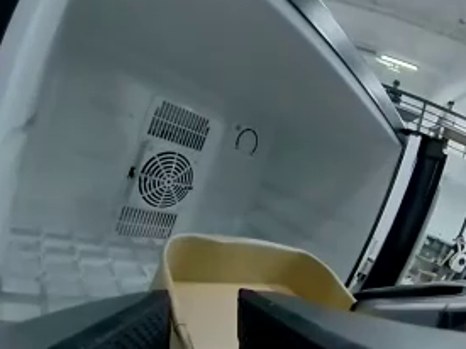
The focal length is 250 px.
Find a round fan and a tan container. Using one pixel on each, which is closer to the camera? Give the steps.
Round fan: pixel (165, 183), depth: about 34.2 cm
Tan container: pixel (209, 343), depth: about 12.6 cm
Compare the depths: 12.6 < 34.2
Answer: tan container
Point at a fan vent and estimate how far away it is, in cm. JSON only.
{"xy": [175, 122], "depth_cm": 34.0}
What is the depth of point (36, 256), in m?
0.213
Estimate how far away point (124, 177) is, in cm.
32.2
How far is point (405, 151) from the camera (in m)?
0.275
